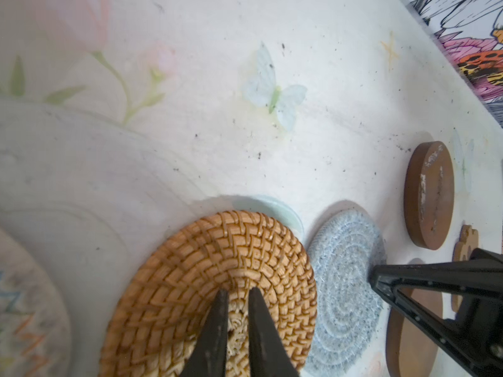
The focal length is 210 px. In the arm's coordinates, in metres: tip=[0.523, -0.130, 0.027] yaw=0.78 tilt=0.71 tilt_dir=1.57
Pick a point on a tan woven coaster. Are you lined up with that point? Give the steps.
Tan woven coaster: at (212, 281)
Where the gripper would land if lowered vertically: (232, 299)
Offset right in the picture ≈ -0.010 m
Offset up in the picture ≈ 0.010 m
Picture right, in the arm's axes = (cos(yaw), sin(yaw)) = (cos(0.78), sin(0.78)) = (0.711, 0.703)
Picture up, in the arm's axes = (-sin(yaw), cos(yaw)) = (-0.703, 0.711)
Move = offset right * picture right + offset up * picture up = -0.010 * (0.711, 0.703) + 0.010 * (-0.703, 0.711) = (-0.014, 0.000) m
Goal = tip + move = (0.523, -0.130) + (-0.014, 0.000) = (0.509, -0.130) m
Distance to move = sqrt((-0.014)^2 + 0.000^2) = 0.014 m
Lined up (within 0.02 m)? 0.014 < 0.02, so yes
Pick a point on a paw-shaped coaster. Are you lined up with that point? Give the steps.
Paw-shaped coaster: at (466, 244)
Where the gripper would land if lowered vertically: (232, 299)
Offset right in the picture ≈ 0.391 m
Offset up in the picture ≈ -0.033 m, ignoring height (the point only appears above the landing spot because of the viewpoint)
Picture right, in the arm's axes = (cos(yaw), sin(yaw)) = (cos(0.78), sin(0.78)) = (0.711, 0.703)
Picture up, in the arm's axes = (-sin(yaw), cos(yaw)) = (-0.703, 0.711)
Move = offset right * picture right + offset up * picture up = 0.391 * (0.711, 0.703) + (-0.033) * (-0.703, 0.711) = (0.301, 0.251) m
Goal = tip + move = (0.523, -0.130) + (0.301, 0.251) = (0.824, 0.121) m
Distance to move = sqrt(0.301^2 + 0.251^2) = 0.392 m
Lined up (within 0.02 m)? 0.392 >= 0.02, so no
